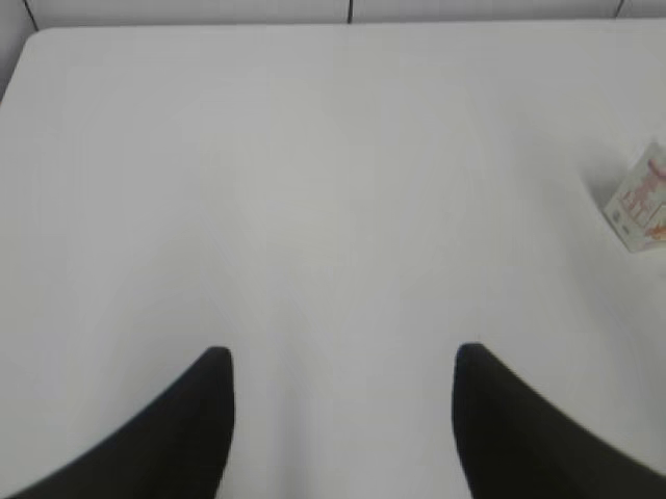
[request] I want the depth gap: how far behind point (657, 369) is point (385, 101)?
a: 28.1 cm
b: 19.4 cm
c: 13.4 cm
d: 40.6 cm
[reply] b
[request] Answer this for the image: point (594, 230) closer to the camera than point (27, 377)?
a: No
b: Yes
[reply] a
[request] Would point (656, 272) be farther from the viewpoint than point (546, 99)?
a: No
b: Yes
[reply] a
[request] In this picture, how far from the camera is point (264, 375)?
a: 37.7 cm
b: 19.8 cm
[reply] a
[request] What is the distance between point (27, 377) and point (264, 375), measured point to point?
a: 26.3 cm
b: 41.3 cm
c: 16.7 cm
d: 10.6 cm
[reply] c
